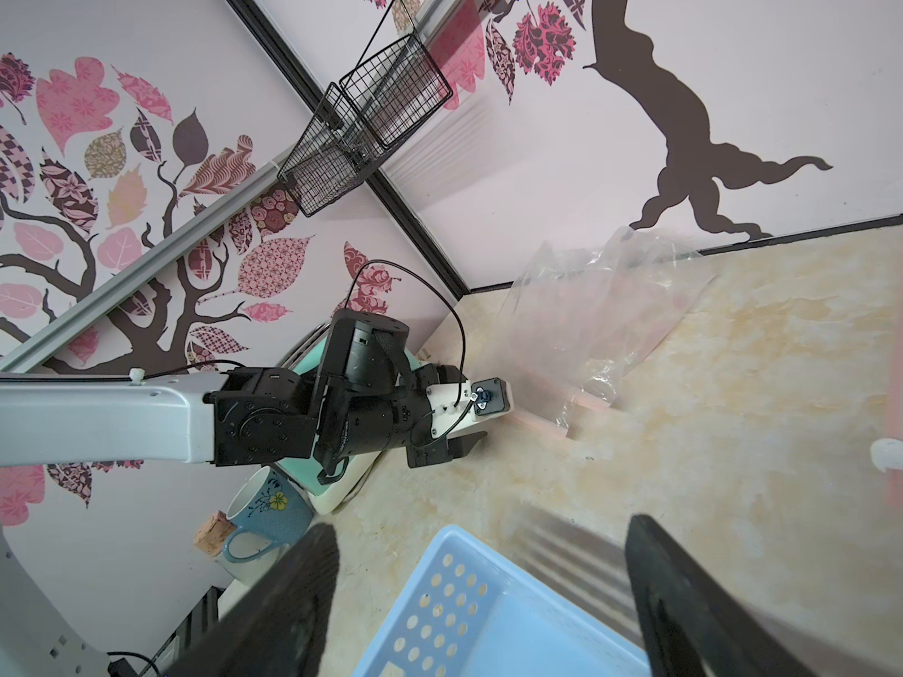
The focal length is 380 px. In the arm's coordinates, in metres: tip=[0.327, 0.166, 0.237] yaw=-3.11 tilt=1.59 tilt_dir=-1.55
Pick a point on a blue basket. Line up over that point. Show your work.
Blue basket: pixel (474, 619)
Going straight down, the gripper lands: below the image
Gap right in the image ~ -0.147 m
Gap up in the image ~ 0.122 m
Image right, in the arm's axes = (cos(yaw), sin(yaw)) = (cos(-3.11), sin(-3.11)) = (-1.000, -0.032)
Image up, in the arm's axes = (-sin(yaw), cos(yaw)) = (0.032, -1.000)
Move = gap right * image right + gap up * image up = -0.147 * (-1.000, -0.032) + 0.122 * (0.032, -1.000) = (0.151, -0.117) m
Goal = tip + move = (0.327, 0.166) + (0.151, -0.117) = (0.478, 0.049) m
Distance to move = sqrt(0.151**2 + (-0.117)**2) = 0.191 m
Lined up to begin with (within 0.02 m)? 0.191 >= 0.02, so no
